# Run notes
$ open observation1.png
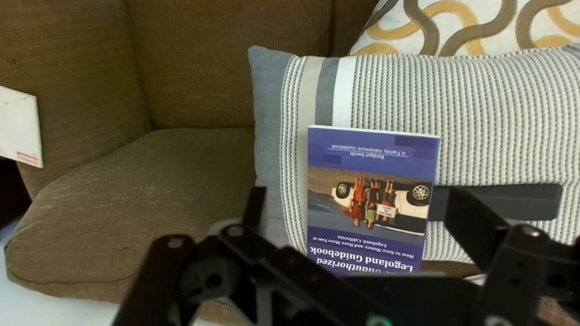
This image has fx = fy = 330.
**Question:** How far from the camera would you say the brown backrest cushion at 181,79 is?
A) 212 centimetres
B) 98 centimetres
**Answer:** B

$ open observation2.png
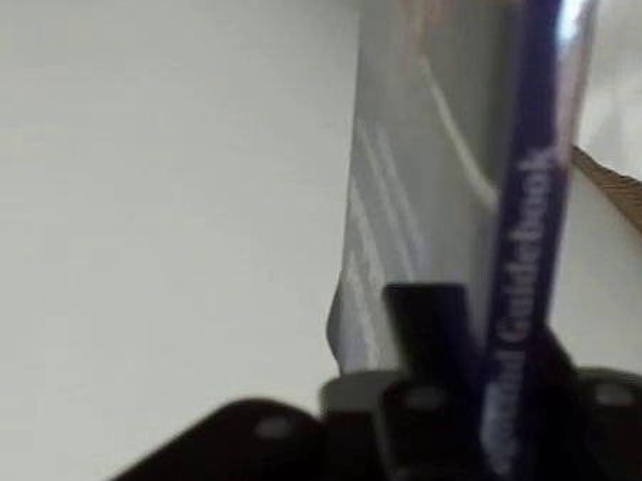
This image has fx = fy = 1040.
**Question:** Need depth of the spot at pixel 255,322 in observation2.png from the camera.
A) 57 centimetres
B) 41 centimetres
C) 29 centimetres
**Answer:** A

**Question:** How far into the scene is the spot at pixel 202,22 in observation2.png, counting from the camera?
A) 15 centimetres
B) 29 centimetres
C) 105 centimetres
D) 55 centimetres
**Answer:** D

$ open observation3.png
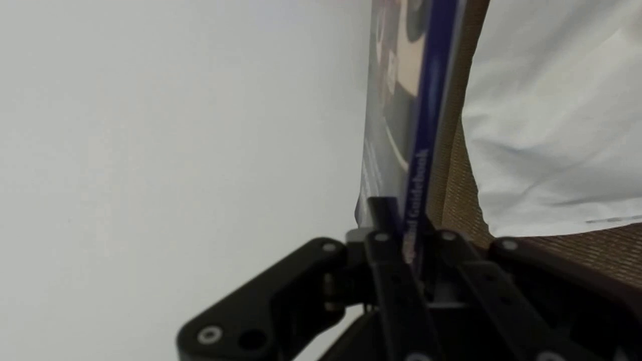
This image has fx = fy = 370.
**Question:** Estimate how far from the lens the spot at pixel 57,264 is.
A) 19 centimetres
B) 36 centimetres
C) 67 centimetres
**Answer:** B

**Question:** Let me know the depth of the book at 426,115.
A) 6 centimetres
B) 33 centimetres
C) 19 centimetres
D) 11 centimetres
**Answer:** D

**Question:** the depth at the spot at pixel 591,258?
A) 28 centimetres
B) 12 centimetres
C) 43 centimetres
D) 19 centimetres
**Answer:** A

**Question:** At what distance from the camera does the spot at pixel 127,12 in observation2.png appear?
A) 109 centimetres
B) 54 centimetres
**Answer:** B

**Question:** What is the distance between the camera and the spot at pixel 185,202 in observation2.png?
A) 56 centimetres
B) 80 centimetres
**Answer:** A

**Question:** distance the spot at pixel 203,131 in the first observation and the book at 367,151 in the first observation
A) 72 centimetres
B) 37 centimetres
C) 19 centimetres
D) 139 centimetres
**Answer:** A

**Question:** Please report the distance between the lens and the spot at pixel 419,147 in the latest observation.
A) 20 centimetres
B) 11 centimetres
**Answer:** B

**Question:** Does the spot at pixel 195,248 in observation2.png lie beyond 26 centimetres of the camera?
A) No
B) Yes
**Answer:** B

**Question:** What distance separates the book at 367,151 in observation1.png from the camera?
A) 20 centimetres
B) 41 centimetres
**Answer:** B

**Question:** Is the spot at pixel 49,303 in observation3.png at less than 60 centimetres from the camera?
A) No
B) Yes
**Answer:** B

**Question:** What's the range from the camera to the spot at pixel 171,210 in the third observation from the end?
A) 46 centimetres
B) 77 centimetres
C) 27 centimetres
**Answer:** B

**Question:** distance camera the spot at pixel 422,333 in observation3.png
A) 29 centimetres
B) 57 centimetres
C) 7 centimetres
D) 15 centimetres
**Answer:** C

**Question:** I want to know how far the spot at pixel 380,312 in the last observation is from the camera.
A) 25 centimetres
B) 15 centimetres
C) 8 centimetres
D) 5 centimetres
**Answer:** C

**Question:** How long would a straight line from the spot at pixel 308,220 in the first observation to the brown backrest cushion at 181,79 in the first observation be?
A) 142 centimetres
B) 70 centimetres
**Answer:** B

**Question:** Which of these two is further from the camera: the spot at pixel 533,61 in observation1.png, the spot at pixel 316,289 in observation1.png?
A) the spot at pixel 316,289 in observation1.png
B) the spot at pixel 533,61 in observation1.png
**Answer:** B

